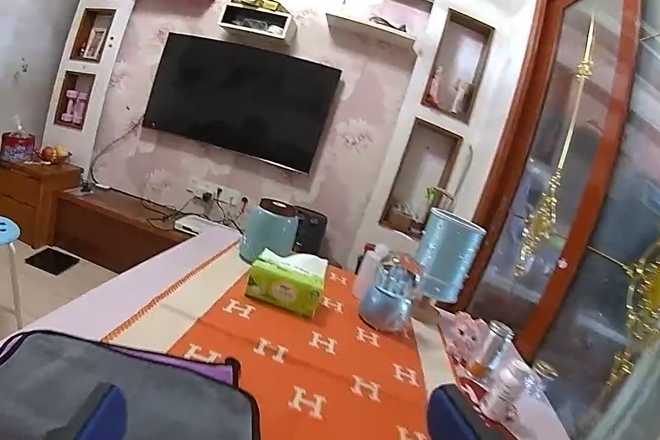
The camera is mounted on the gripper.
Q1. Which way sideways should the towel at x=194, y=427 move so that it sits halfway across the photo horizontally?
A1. right

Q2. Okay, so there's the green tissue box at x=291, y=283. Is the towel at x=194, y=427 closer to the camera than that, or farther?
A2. closer

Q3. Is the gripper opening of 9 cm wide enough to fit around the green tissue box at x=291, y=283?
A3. no

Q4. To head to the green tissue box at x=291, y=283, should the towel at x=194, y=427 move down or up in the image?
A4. up

